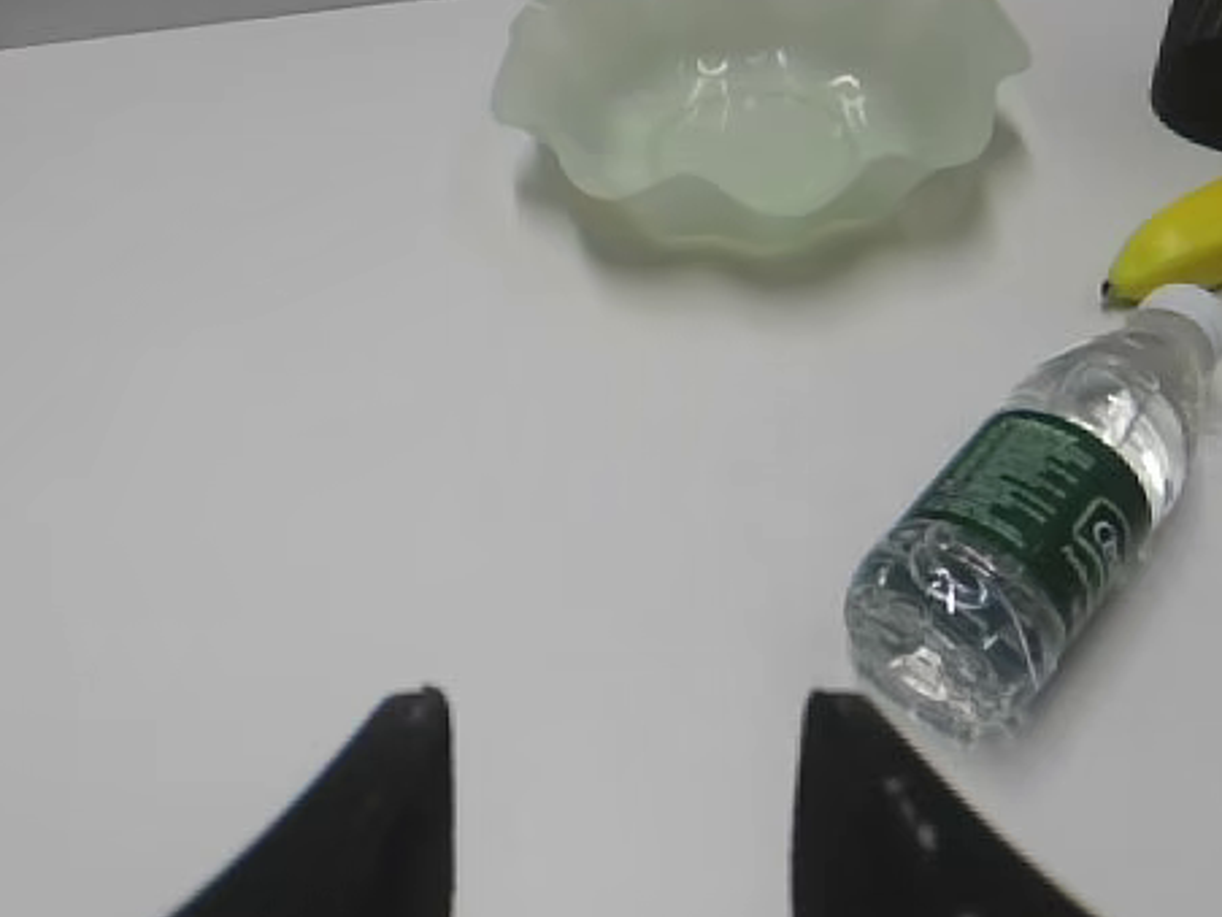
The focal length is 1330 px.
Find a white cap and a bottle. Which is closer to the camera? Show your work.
White cap: pixel (1188, 301), depth ≈ 44.7 cm
Bottle: pixel (971, 601), depth ≈ 36.0 cm
Depths: 36.0 < 44.7
Closer: bottle
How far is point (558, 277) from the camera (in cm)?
54.2
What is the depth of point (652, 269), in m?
0.54
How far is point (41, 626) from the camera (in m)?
0.44
